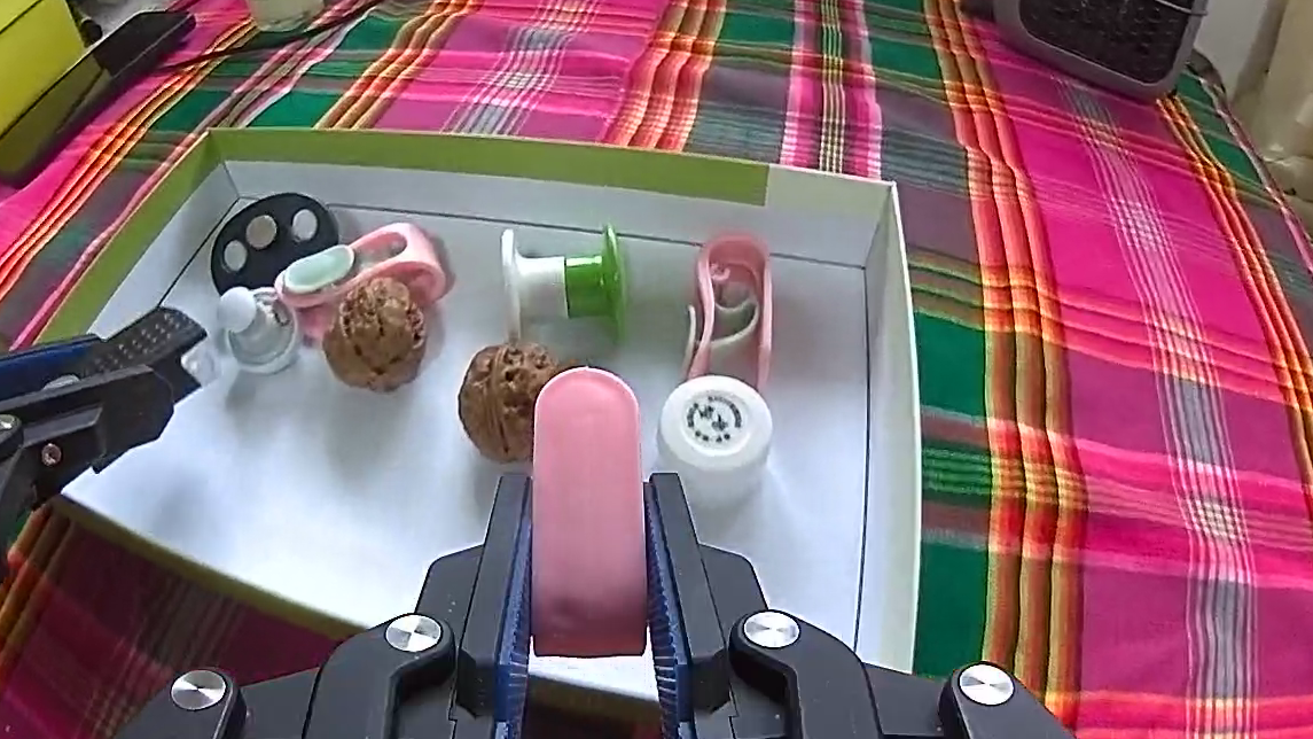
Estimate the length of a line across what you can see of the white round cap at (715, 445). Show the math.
Actual size ≈ 3.0 cm
Endpoints: (715, 375), (715, 503)
Size in the image = 503 - 375 = 128 px
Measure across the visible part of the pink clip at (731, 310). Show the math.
Actual size ≈ 2.2 cm
Endpoints: (691, 307), (772, 314)
Size in the image = sqrt((772 - 691)^2 + (314 - 307)^2) = 81 px
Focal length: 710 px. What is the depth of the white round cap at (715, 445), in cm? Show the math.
Depth = focal length * actual size / size in the image = 710 * 3.0 / 128 = 16.6 cm
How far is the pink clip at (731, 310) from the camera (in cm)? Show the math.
Depth = focal length * actual size / size in the image = 710 * 2.2 / 81 = 19.3 cm
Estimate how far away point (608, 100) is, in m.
0.282
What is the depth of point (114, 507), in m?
0.173
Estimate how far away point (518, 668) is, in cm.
8.0
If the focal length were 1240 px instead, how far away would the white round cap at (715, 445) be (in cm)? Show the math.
Depth = focal length * actual size / size in the image = 1240 * 3.0 / 128 = 29.1 cm
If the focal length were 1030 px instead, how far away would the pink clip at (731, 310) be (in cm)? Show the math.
Depth = focal length * actual size / size in the image = 1030 * 2.2 / 81 = 28.0 cm
